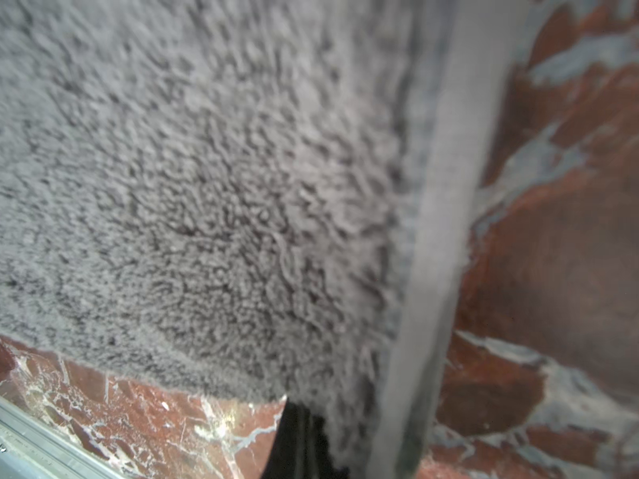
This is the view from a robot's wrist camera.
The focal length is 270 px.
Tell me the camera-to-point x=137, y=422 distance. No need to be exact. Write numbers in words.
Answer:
fifteen centimetres
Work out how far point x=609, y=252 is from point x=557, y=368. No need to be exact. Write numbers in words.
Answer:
three centimetres
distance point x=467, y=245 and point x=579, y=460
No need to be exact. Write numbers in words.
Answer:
six centimetres
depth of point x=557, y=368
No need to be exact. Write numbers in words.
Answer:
seven centimetres
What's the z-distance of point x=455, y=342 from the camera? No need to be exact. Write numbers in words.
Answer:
seven centimetres
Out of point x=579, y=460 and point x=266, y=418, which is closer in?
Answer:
point x=579, y=460
